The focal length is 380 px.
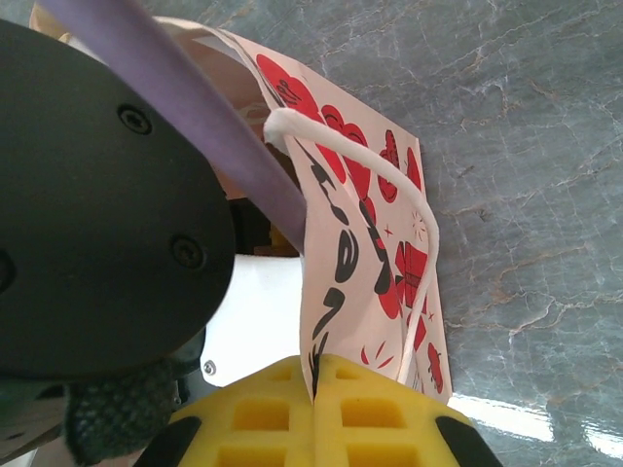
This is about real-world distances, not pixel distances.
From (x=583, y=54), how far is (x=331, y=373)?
30.9 centimetres

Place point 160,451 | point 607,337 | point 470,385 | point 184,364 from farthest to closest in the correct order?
point 470,385
point 607,337
point 184,364
point 160,451

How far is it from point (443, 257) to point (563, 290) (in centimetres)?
8.6

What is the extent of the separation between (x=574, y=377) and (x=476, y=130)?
19.5 centimetres

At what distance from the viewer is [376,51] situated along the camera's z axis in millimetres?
339

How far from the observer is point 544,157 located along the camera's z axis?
0.914 ft

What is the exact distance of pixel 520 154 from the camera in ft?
0.938

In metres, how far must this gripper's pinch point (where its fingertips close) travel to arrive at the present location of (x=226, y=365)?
0.063

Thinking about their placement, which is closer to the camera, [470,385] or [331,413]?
[331,413]

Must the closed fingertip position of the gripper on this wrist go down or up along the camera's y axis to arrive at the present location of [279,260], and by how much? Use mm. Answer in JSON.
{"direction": "up", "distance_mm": 25}

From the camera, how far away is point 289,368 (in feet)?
0.269

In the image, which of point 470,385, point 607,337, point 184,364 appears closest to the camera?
point 184,364

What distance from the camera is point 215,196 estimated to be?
7.4 cm

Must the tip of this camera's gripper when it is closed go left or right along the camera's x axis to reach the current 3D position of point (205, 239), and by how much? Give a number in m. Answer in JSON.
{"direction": "left", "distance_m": 0.020}

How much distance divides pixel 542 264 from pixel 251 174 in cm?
27.7

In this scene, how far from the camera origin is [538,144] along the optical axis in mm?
280

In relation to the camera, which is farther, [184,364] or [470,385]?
[470,385]

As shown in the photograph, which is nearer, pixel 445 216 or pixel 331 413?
pixel 331 413

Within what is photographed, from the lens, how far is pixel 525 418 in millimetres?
280

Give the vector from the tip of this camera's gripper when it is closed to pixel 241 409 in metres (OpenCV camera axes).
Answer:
(-0.014, -0.003, -0.024)

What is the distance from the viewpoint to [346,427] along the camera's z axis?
6.3 cm

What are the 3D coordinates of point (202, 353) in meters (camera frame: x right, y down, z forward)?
(-0.044, 0.049, 0.150)

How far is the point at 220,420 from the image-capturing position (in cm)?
6.3

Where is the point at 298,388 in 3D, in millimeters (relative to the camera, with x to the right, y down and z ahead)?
(-3, 31, 73)

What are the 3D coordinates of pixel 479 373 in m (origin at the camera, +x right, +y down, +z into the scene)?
(0.128, 0.111, 0.294)

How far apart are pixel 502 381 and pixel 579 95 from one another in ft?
0.714
